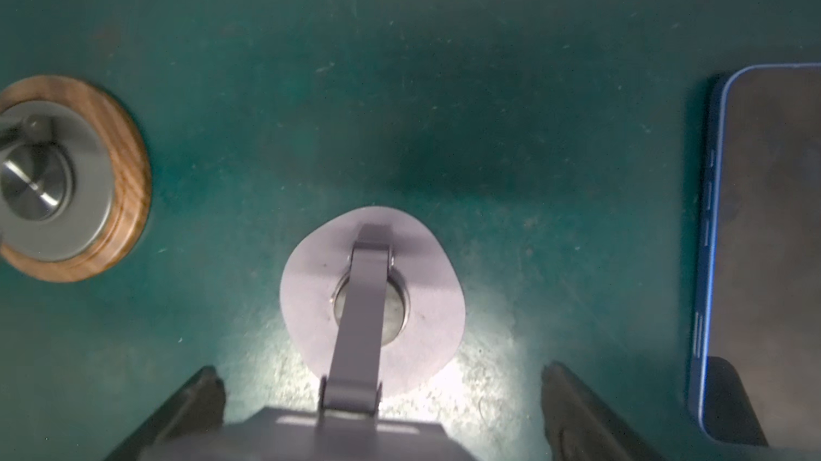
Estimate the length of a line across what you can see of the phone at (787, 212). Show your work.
Real size ≈ 15.2 cm
Opposite edges: (787, 65), (787, 447)
Apparent size = 447 - 65 = 382 px
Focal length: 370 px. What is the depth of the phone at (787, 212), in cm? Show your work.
Distance from the camera = focal length · real size / apparent size = 370 · 15.2 / 382 = 14.7 cm
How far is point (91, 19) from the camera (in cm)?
17.8
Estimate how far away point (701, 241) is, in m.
0.156
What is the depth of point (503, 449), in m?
0.172
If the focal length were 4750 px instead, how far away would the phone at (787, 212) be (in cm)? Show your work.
Distance from the camera = focal length · real size / apparent size = 4750 · 15.2 / 382 = 189.0 cm
